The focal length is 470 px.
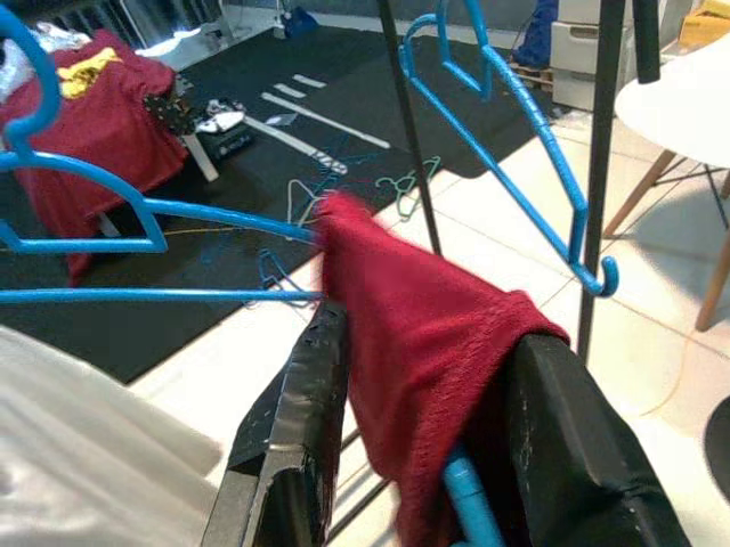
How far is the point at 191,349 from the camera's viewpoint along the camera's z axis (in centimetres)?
120.4

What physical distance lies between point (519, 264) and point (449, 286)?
1.136m

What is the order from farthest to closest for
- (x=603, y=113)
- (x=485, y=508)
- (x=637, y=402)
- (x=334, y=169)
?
1. (x=334, y=169)
2. (x=637, y=402)
3. (x=603, y=113)
4. (x=485, y=508)

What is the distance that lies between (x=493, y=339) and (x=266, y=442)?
40 mm

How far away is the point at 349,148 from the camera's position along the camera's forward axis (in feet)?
5.601

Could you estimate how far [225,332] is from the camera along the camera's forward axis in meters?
1.222

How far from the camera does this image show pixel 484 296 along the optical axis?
83mm

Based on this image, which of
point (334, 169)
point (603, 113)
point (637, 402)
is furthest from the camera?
point (334, 169)

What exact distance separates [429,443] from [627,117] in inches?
40.86

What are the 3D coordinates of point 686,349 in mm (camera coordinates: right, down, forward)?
(639, 156, 925)

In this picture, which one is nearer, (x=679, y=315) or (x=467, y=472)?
(x=467, y=472)

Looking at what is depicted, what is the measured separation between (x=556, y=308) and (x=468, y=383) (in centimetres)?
106.0

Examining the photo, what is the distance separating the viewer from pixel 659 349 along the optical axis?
93.6cm

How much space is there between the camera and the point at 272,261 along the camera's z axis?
1.371 metres

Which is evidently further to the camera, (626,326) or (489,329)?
(626,326)

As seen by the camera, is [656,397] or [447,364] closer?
[447,364]

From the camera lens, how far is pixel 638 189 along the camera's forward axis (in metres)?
1.050

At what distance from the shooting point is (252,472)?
6.0 cm

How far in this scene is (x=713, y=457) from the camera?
788mm

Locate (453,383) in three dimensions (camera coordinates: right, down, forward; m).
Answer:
(0.014, 0.019, 0.079)

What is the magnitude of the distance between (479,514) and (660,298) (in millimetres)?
1131

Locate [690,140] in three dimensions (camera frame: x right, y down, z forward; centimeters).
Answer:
(55.9, -22.8, 79.9)

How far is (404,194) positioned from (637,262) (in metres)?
0.678
